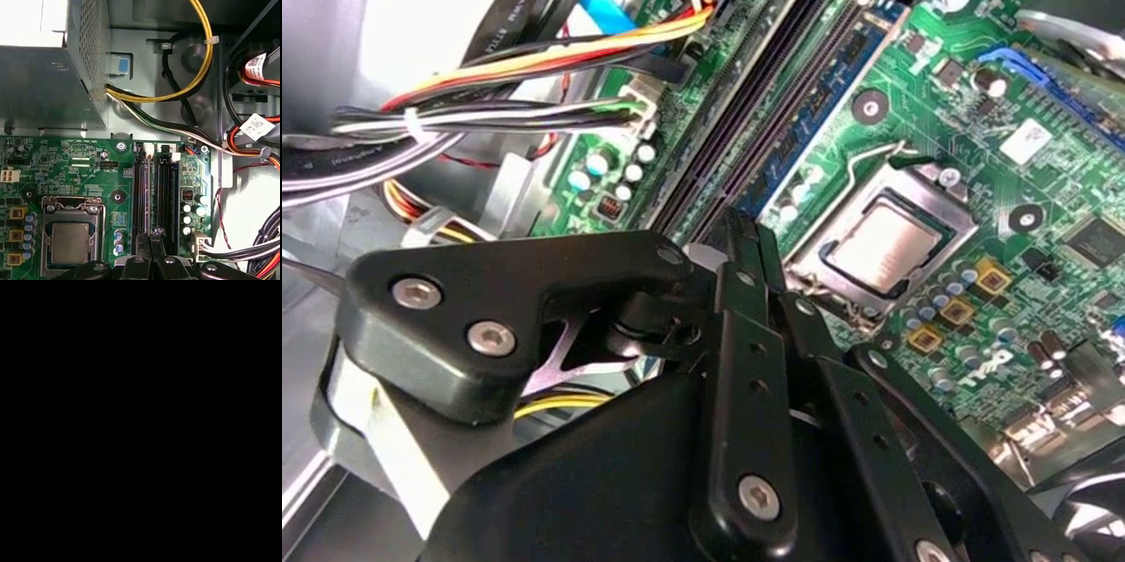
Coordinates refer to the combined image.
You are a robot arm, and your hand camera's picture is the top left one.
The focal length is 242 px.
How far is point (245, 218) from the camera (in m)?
0.223
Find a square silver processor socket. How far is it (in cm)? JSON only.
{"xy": [69, 238], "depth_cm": 19.7}
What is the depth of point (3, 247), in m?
0.199
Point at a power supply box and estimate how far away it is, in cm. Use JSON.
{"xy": [13, 79], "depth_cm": 9.7}
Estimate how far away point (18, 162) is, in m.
0.205
